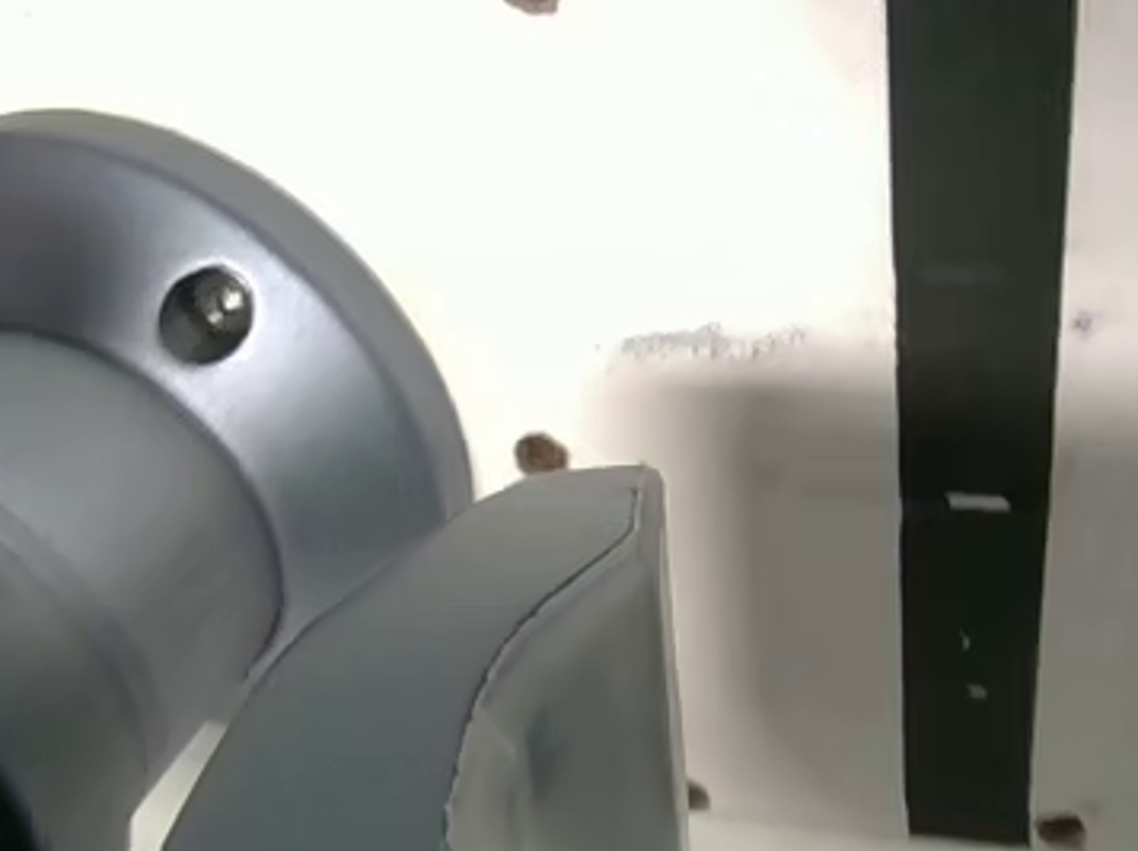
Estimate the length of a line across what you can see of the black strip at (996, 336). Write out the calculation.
Physical size ≈ 1.9 cm
Opposite edges: (900, 336), (1056, 336)
Apparent size = 1056 − 900 = 156 px
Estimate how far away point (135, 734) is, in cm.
15.3
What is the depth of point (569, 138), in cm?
15.4
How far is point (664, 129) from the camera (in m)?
0.151
